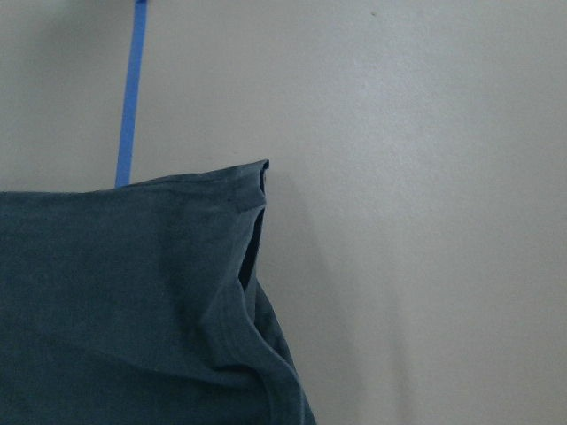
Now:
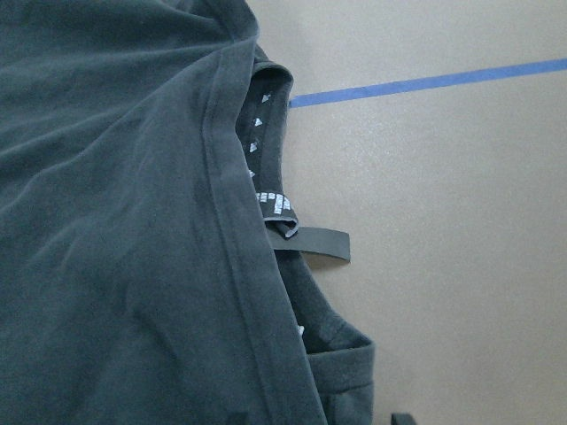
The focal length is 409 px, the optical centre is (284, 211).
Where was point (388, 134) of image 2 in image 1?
out of view
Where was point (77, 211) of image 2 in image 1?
out of view
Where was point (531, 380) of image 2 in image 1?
out of view
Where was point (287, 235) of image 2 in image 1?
out of view
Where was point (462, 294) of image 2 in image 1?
out of view
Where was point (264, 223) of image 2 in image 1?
out of view
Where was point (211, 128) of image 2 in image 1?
out of view
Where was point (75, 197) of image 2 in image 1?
out of view
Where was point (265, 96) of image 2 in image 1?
out of view
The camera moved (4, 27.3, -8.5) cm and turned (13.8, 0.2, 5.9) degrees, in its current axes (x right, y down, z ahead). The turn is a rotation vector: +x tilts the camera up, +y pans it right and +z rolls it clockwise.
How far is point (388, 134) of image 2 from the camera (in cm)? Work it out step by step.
In image 1: out of view, so can't triangulate
Depth ~ 25.3 cm
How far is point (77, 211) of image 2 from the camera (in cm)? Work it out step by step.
In image 1: out of view, so can't triangulate
Depth ~ 22.7 cm
